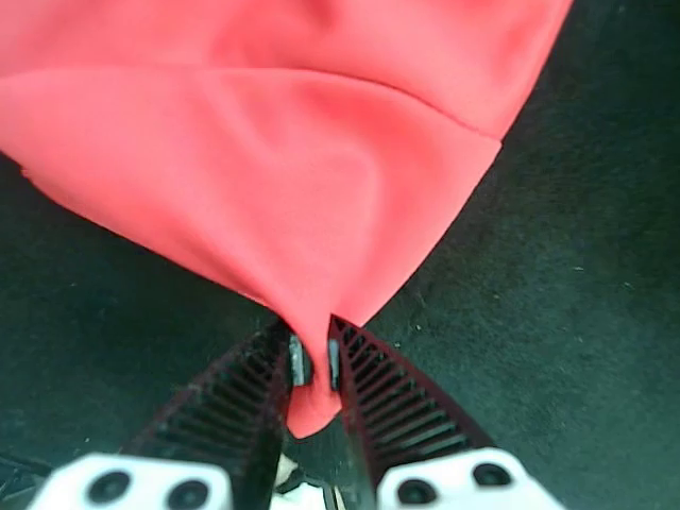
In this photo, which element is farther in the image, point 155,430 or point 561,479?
point 561,479

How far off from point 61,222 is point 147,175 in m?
0.054

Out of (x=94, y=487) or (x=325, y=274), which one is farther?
(x=325, y=274)

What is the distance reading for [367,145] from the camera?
0.143 metres

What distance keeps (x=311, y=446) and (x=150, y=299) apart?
92mm

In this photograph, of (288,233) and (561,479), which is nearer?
(288,233)

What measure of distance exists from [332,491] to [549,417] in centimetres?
9.8

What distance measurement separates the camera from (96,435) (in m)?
0.209

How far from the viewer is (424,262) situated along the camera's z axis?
0.557 ft

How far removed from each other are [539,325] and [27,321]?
0.193 m

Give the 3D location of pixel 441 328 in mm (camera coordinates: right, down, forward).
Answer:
(40, 30, 180)

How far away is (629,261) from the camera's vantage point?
6.56 inches

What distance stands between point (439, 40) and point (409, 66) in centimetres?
1.0

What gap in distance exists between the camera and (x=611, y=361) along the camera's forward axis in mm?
183

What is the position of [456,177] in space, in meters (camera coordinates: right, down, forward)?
(0.037, -0.021, 0.145)

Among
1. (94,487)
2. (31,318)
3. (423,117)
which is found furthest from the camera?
(31,318)

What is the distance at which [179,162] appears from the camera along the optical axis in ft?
0.457

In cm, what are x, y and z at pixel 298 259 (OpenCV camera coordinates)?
(-1.1, 0.4, 14.4)

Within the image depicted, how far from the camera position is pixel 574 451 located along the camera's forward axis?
0.201 meters

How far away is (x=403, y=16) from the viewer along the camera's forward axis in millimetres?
129

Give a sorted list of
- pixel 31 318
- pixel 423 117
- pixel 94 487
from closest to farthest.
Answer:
pixel 94 487 → pixel 423 117 → pixel 31 318

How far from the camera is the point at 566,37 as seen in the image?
14.0cm

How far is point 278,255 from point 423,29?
74 mm
